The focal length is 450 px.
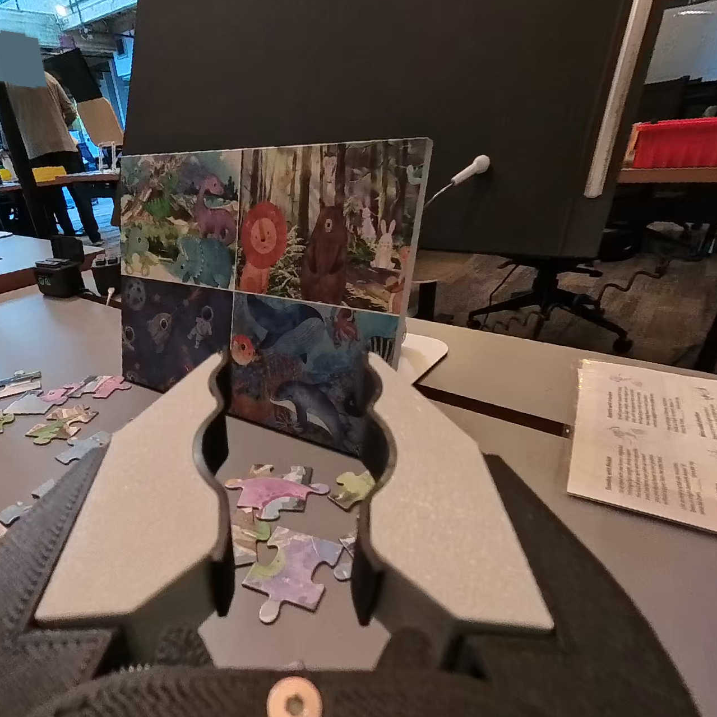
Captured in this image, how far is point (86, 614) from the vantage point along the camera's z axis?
5.5 centimetres

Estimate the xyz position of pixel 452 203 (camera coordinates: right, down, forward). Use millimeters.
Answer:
(61, -104, 332)

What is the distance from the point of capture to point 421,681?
0.05 meters

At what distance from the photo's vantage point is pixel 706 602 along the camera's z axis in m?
0.24

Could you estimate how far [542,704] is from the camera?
5.4cm

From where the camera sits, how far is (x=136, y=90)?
0.47m

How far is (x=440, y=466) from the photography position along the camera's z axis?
90 millimetres

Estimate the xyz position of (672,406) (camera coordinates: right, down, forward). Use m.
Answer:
(0.258, 0.044, 0.416)

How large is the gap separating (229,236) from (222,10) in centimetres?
21.1

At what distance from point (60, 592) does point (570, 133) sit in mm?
339

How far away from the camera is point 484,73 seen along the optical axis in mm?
322

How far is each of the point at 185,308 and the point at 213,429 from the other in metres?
0.34

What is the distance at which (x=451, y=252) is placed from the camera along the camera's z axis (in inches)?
13.13

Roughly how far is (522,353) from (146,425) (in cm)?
47.3

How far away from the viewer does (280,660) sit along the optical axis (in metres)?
0.20

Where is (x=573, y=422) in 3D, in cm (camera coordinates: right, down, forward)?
(17.1, 5.5, 39.3)

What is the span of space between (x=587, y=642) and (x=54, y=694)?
0.223 feet
